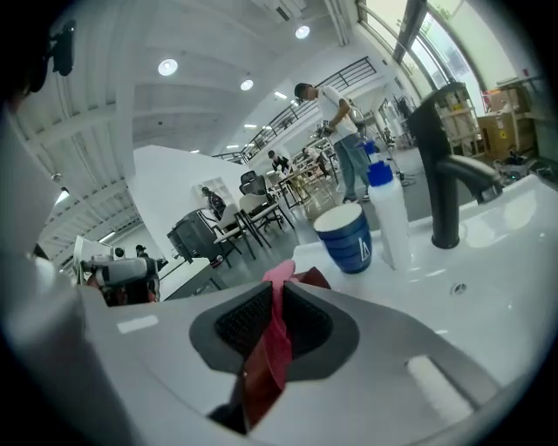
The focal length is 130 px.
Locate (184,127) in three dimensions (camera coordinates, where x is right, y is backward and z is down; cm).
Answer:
(-485.8, -507.7, -451.3)

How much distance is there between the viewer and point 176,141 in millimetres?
5453

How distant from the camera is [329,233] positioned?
171mm

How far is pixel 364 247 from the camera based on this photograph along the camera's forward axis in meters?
0.161

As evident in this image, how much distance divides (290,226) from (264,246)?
21.37 inches

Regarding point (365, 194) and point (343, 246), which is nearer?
point (343, 246)

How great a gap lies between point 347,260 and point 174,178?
4250 millimetres

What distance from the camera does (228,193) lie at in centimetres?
424.5

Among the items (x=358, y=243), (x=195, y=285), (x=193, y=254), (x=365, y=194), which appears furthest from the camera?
(x=193, y=254)

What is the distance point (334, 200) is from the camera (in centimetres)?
213.9

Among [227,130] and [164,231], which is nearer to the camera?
[164,231]

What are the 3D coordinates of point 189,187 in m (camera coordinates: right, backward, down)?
(-2.558, -3.276, -0.795)

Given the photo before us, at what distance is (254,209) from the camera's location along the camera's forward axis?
82.30 inches

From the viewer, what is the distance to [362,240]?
15.9 cm

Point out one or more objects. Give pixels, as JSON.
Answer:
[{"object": "towel", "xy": [275, 340]}]

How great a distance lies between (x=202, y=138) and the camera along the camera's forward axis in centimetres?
662.5

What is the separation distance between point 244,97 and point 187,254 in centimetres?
728.2

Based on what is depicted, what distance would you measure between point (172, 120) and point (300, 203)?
271.47 inches
